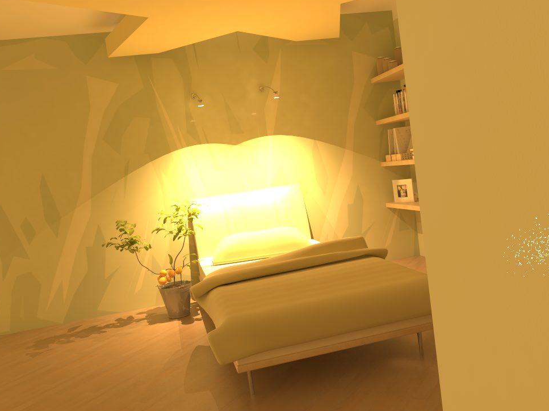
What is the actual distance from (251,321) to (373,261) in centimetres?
110

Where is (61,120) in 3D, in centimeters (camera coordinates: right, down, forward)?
(-179, -71, 423)

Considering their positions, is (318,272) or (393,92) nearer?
(318,272)

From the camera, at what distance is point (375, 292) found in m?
2.42

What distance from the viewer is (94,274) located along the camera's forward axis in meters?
4.34

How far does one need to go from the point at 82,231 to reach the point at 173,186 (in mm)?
856

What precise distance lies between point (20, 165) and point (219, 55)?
6.34ft

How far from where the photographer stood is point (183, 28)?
11.9 feet

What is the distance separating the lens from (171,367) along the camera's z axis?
2.94 metres

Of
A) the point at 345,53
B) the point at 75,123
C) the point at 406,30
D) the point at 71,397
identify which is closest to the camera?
the point at 406,30

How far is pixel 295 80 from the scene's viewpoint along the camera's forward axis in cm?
466

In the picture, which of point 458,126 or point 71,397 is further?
point 71,397

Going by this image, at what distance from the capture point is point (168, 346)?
10.9ft

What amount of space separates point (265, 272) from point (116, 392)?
3.47 feet

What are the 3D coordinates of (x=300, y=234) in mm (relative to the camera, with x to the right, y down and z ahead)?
(209, 242, 4125)

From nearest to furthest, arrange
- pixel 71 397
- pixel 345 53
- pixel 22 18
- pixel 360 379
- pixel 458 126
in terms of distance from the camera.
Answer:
1. pixel 458 126
2. pixel 360 379
3. pixel 71 397
4. pixel 22 18
5. pixel 345 53

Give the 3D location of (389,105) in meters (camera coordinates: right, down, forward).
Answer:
(1.12, -0.97, 4.88)

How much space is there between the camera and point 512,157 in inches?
23.2

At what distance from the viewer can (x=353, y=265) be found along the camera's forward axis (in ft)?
10.0

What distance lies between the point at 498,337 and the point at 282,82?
165 inches

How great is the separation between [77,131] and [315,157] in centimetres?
211

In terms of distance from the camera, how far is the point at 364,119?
4828 mm

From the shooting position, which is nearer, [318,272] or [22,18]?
[318,272]
